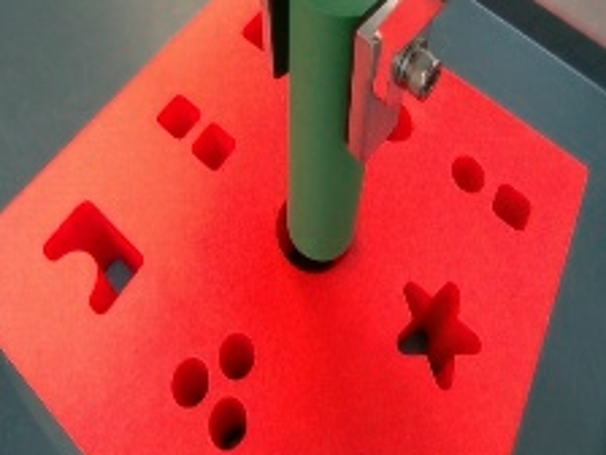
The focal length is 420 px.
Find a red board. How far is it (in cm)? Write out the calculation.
Location: (225, 380)
Endpoints: (41, 176), (524, 402)
Size in pixels = √((524 − 41)² + (402 − 176)²) = 533 px
Real size ≈ 23.6 cm
Distance from the camera = focal length × real size / size in pixels = 420 × 23.6 / 533 = 18.6 cm
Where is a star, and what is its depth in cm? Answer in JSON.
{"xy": [436, 331], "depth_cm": 21.8}
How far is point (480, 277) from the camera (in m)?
0.20
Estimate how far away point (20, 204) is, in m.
0.20
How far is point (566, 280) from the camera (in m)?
0.26
